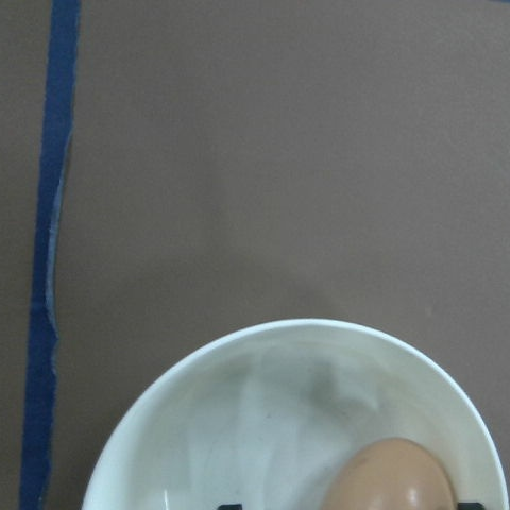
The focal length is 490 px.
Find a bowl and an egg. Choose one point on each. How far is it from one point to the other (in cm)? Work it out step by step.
Bowl: pixel (254, 422), depth: about 17.4 cm
Egg: pixel (393, 473), depth: about 16.3 cm
Offset in the image plane: about 4.9 cm
Depth offset = 17.4 - 16.3 = 1.1 cm
Distance = sqrt(offset in the image plane^2 + depth offset^2) = sqrt(4.9^2 + 1.1^2) = 5.0 cm
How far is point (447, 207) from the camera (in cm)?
19.9
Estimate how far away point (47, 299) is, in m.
0.170
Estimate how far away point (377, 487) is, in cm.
15.9
